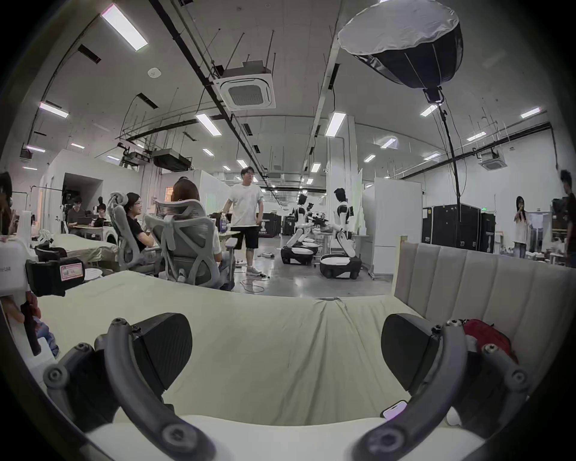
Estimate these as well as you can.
### How far does the spot at 327,196 lie from the point of view of this shot? Use metres. Digits only.
5.74

### the depth at the spot at 357,183? Use metres. Digits only.
3.48

### How far does the spot at 160,172 lie from the point of view of this shot? Use metres. Digits only.
5.91

### Depth of the spot at 310,289 from the viewer? Use metres. Digits only.
2.22

